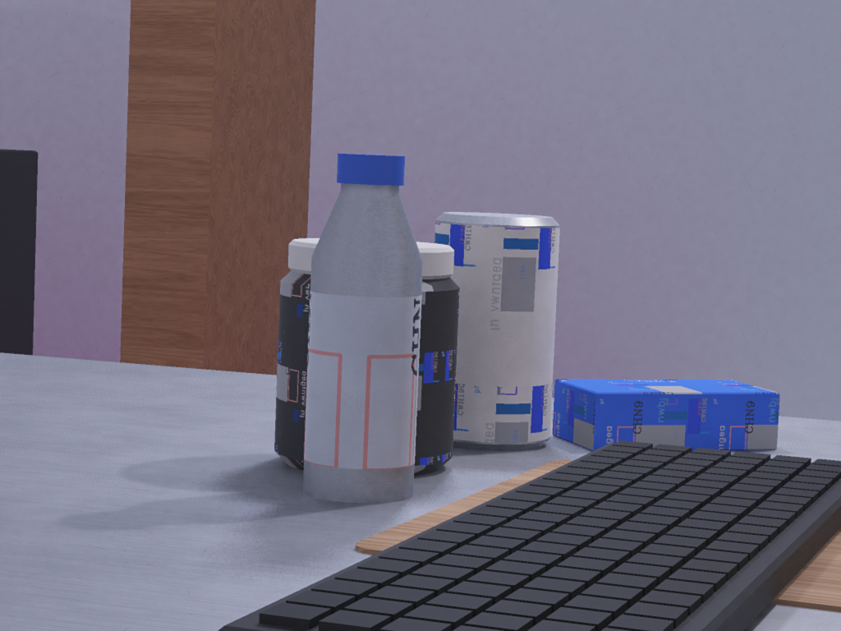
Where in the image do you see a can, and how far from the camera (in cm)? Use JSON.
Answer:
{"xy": [503, 327], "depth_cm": 104.7}

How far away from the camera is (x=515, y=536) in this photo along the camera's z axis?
0.727 metres

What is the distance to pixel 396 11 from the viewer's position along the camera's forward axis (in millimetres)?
4872

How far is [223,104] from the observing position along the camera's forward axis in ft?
8.737

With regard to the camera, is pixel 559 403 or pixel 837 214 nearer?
pixel 559 403

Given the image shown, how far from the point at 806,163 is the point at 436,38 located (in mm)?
1308

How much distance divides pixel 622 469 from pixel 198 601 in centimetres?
26.4

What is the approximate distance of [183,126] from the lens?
2643 millimetres

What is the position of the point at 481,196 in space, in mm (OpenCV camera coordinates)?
(153, -297, 5066)

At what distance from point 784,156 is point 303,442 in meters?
4.830

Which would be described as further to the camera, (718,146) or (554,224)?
(718,146)

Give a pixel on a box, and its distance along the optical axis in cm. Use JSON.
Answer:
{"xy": [666, 413], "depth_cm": 107.9}

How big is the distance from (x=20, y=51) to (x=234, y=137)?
1778 millimetres

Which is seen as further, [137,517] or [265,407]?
[265,407]

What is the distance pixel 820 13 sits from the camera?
5670 mm

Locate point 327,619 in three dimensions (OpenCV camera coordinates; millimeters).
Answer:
(-27, 88, 588)

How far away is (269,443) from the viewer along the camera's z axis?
1.051 m

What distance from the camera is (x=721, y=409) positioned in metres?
1.089

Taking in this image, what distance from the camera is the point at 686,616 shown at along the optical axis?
0.621 m
